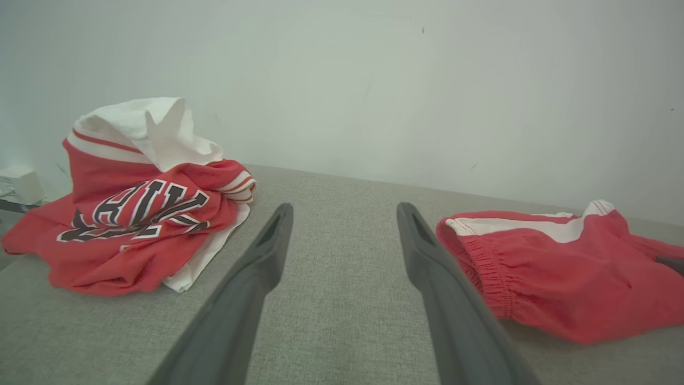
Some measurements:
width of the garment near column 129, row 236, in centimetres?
13.5 cm
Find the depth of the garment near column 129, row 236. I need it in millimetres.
200 mm
